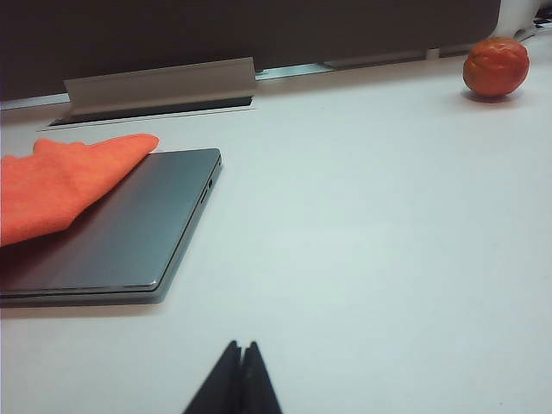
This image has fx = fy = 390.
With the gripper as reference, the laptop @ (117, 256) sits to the left.
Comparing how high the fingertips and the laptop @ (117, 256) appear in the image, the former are lower.
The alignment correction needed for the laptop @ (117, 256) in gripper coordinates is 13.2 centimetres left and 12.7 centimetres down.
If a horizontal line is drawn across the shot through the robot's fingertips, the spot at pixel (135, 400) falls below it.
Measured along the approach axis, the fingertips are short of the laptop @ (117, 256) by 19.3 centimetres.
